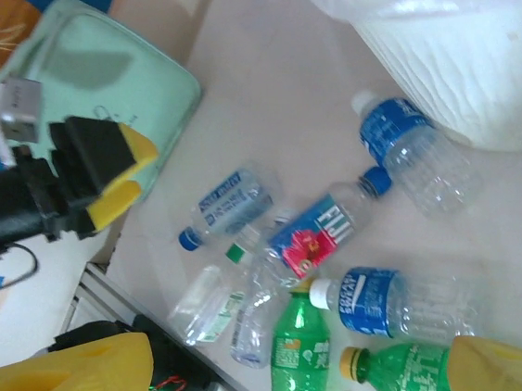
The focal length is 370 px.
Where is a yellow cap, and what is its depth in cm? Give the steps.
Pixel: (349, 360)
Edge pixels: (346, 377), (353, 347)
Apparent span = sqrt((353 - 346)**2 + (377 - 347)**2) = 31 px
Physical span ~ 2.8 cm
Distance from the camera = focal length * physical span / apparent span = 370 * 2.8 / 31 = 33.4 cm
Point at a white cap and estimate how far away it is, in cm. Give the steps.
Pixel: (318, 292)
Edge pixels: (317, 307), (321, 279)
Apparent span = sqrt((321 - 317)**2 + (307 - 279)**2) = 28 px
Physical span ~ 2.9 cm
Distance from the camera = focal length * physical span / apparent span = 370 * 2.9 / 28 = 38.3 cm
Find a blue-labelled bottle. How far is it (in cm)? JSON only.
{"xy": [246, 195], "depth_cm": 44.6}
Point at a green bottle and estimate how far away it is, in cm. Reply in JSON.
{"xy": [406, 372], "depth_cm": 29.3}
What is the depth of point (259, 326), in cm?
40.0
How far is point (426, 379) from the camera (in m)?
0.283
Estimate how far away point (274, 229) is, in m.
0.398
